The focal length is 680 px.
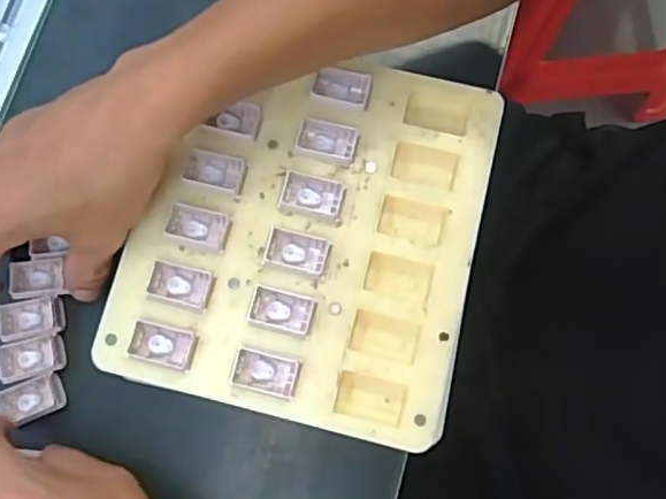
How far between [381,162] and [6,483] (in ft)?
0.785

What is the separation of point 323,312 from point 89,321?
0.144 m

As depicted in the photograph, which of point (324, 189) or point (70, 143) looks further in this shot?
point (324, 189)

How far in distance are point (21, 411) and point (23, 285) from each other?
7.2 centimetres

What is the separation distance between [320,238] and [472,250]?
0.080 metres

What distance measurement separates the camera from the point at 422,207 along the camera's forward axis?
0.368 metres

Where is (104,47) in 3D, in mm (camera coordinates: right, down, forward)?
(-149, -132, 436)

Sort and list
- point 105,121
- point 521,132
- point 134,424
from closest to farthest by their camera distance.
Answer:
point 105,121 → point 134,424 → point 521,132

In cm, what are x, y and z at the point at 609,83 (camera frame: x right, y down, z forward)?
(43.8, -26.4, 108.9)

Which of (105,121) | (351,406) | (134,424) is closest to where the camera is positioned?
(105,121)

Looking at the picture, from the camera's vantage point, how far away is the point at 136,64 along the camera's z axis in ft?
0.993

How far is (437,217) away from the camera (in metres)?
0.369

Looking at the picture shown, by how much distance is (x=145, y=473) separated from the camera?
375 millimetres

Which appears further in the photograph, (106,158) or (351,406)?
(351,406)

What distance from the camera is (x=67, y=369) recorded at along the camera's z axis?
38.6 cm

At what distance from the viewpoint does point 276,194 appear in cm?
36.4

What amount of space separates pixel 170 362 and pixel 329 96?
0.556 ft

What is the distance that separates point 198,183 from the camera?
360mm

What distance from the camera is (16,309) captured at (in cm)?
38.8

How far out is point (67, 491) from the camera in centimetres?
30.2

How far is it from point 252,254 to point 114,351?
0.283ft

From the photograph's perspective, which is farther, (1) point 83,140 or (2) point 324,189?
(2) point 324,189

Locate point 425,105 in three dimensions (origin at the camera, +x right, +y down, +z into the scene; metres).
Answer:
(0.052, -0.082, 0.387)
